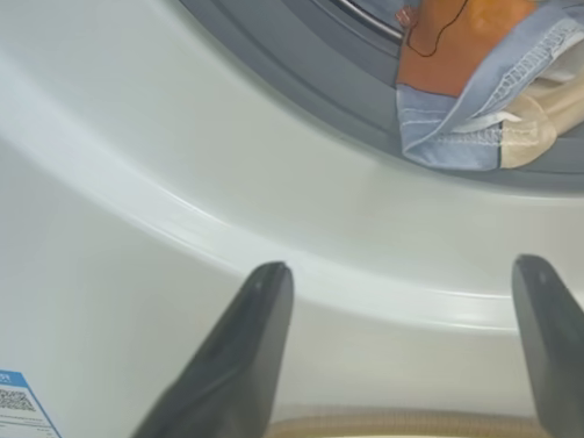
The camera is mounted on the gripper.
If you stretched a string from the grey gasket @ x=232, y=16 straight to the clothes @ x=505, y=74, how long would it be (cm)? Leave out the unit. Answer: 9.3
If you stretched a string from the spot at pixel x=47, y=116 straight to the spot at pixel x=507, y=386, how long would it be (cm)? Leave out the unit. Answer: 24.8
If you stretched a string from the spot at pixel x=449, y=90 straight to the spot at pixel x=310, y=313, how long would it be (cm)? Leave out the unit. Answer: 11.9
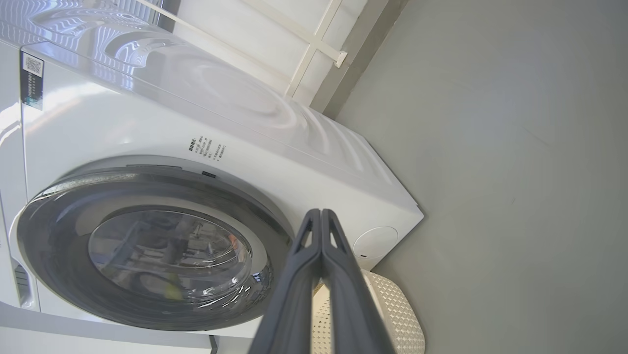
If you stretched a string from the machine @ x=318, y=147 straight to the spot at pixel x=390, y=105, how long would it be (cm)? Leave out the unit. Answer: 37.9
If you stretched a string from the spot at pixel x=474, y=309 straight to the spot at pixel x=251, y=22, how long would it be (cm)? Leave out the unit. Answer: 107.0
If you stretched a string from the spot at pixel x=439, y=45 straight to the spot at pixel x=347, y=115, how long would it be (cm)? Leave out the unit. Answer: 40.5
